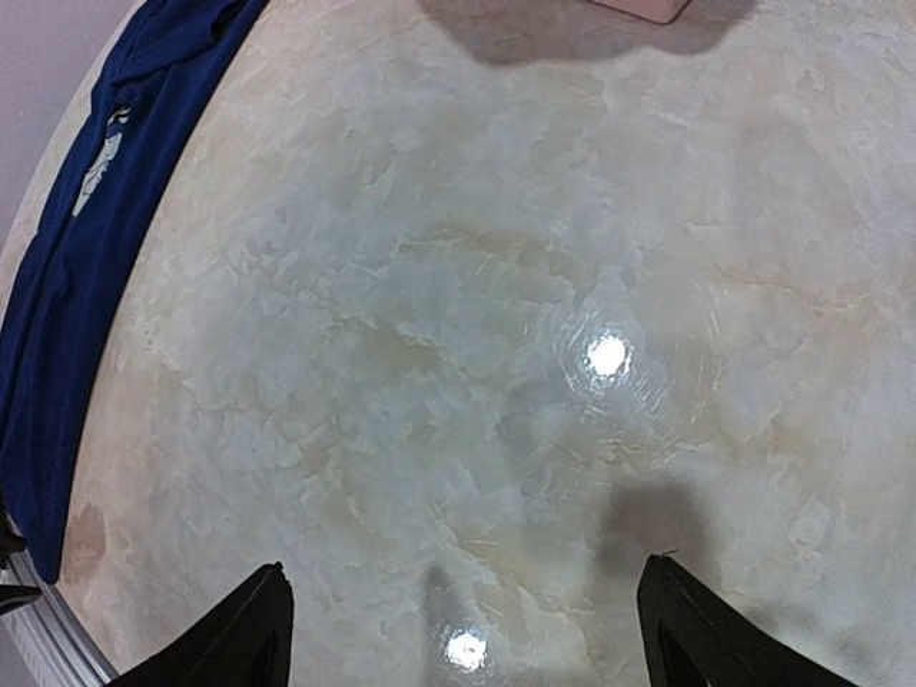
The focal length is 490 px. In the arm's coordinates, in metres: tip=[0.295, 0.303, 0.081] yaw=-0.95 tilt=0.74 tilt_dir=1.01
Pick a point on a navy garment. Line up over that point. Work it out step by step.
Navy garment: at (163, 67)
Going straight down, the gripper lands at: (533, 539)
Error right in the image ≈ -0.266 m
Error up in the image ≈ 0.321 m
Image right, in the arm's axes = (cos(yaw), sin(yaw)) = (cos(-0.95), sin(-0.95)) = (0.582, -0.813)
Image up, in the arm's axes = (-sin(yaw), cos(yaw)) = (0.813, 0.582)
Move = error right × image right + error up × image up = -0.266 × (0.582, -0.813) + 0.321 × (0.813, 0.582) = (0.106, 0.403) m
Goal = tip + move = (0.295, 0.303) + (0.106, 0.403) = (0.401, 0.706) m
Length of the move = √(0.106² + 0.403²) = 0.417 m
Lined up already (within 0.02 m)? 0.417 ≥ 0.02, so no
